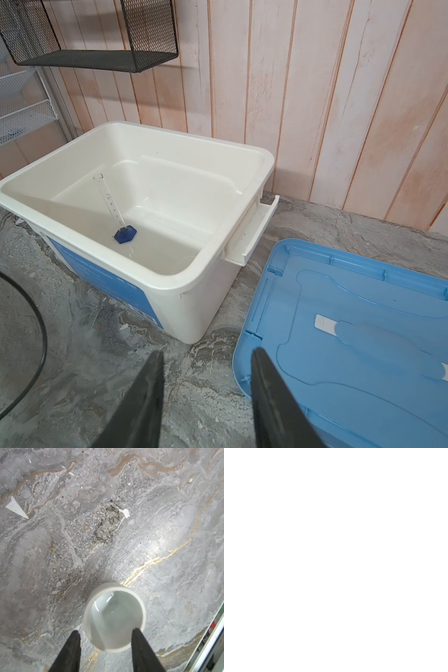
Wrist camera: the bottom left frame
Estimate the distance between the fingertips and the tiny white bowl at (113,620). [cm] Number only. 4.4
